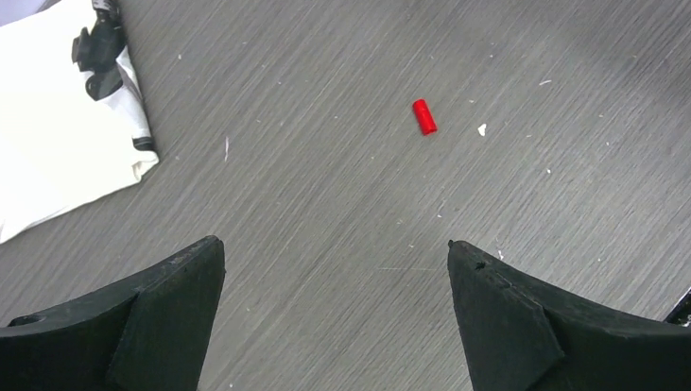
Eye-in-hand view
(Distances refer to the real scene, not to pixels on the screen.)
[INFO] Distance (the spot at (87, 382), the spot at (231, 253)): 32.2 cm
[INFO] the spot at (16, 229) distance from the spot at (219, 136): 24.6 cm
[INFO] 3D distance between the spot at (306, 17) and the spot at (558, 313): 39.4 cm
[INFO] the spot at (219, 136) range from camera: 40.7 cm
